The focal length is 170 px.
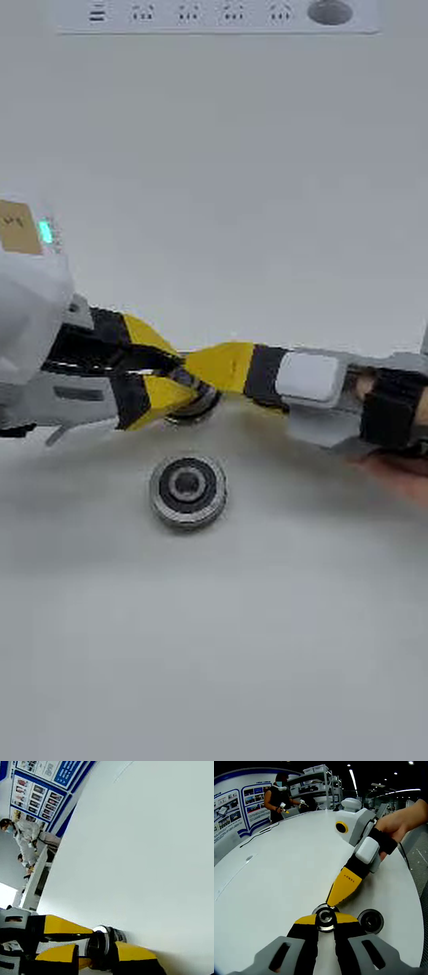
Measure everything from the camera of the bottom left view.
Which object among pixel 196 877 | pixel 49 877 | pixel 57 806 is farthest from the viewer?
pixel 57 806

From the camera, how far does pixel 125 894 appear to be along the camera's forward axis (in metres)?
0.163

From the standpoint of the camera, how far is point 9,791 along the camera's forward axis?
2673 mm

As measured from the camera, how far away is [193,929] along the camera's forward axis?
3.38 inches

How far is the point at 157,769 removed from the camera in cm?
20.8

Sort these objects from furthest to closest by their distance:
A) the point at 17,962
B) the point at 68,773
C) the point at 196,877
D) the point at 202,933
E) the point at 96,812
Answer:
the point at 68,773
the point at 96,812
the point at 17,962
the point at 196,877
the point at 202,933

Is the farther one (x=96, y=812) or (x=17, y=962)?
(x=96, y=812)

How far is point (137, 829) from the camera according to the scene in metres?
0.193

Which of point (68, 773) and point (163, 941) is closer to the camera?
point (163, 941)

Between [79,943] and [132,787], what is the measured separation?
10.08 inches

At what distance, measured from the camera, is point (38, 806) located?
3.050 meters

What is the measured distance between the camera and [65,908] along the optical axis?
1.019ft

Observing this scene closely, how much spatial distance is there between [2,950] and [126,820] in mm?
227

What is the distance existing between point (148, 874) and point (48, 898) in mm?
427

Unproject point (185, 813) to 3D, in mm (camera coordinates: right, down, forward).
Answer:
(69, -47, 131)

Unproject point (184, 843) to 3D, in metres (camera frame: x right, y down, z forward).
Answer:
(0.060, -0.019, 0.121)

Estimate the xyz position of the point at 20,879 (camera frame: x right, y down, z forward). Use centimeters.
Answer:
(-218.0, 29.3, 389.3)

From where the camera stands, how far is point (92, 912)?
208 mm

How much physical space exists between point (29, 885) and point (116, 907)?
1.920 metres

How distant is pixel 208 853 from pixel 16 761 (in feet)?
9.762

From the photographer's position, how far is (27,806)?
10.017 ft

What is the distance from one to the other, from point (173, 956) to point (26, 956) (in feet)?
0.418
